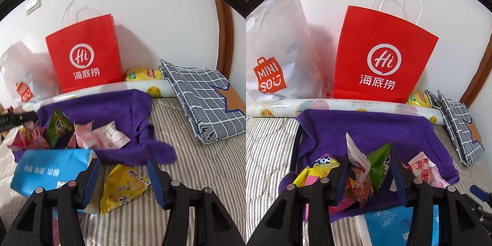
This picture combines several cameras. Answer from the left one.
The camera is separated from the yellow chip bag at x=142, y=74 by 15.5 inches.
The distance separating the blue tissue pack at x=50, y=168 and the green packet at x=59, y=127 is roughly 4.7 inches.
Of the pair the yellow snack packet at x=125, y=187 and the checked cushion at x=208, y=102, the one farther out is the checked cushion.
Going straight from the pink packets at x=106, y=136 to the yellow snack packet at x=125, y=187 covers 4.2 inches.
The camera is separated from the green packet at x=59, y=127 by 8.9 inches.
